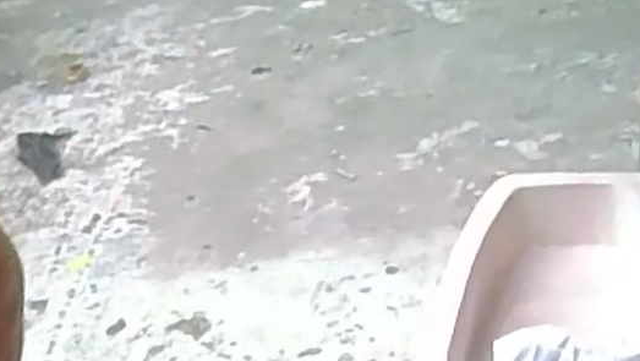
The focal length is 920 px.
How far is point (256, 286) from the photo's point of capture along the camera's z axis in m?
1.072

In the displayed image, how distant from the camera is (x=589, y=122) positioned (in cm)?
135.8

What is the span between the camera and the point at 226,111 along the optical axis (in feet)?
5.019

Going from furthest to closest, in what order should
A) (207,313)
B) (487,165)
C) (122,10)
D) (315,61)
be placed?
(122,10)
(315,61)
(487,165)
(207,313)

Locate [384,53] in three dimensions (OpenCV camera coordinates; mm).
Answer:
(119, -234, 1699)

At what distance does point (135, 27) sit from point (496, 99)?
87.0 centimetres

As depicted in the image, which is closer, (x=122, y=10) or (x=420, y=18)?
(x=420, y=18)

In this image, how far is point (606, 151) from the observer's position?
1.286 m

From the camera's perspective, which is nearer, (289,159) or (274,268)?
(274,268)

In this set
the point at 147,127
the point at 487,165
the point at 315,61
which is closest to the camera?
the point at 487,165

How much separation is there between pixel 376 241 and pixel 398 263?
60 mm

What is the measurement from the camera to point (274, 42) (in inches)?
70.26

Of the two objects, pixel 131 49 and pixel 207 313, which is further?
pixel 131 49

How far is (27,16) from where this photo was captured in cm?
214.2

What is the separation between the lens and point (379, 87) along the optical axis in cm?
157.6

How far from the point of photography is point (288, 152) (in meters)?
1.370

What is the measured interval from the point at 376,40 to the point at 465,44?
0.168 metres

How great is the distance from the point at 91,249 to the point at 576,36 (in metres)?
0.971

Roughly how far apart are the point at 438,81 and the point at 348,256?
0.577m

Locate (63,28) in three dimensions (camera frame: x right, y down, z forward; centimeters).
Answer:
(-57.6, -34.0, 205.4)

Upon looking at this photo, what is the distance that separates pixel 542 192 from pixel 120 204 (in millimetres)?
599

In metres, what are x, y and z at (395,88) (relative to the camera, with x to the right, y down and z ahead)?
(0.129, -0.156, 1.570)

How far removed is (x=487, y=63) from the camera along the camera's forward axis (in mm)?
1629
